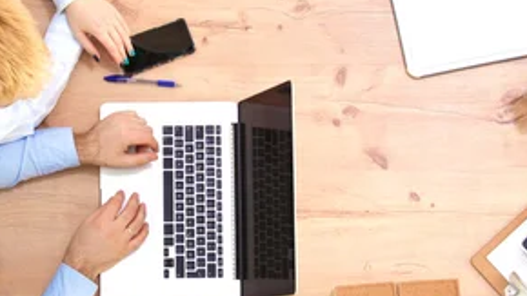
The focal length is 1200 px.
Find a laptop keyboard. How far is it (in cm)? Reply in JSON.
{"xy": [193, 202], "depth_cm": 209.2}
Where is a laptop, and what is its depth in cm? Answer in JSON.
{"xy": [211, 204], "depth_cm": 209.2}
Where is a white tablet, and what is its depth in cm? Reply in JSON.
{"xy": [471, 8], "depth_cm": 216.3}
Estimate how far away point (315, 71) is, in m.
2.138
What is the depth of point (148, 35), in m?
2.146
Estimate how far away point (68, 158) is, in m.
2.063
